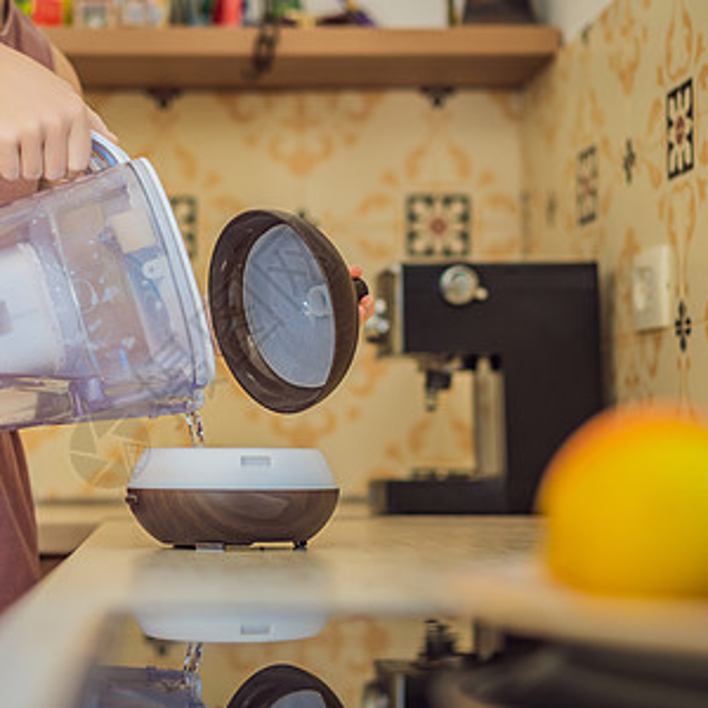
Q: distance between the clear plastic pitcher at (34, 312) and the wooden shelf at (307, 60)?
It's about 1.25 m.
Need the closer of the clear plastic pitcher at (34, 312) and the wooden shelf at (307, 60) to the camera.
Pretty sure it's the clear plastic pitcher.
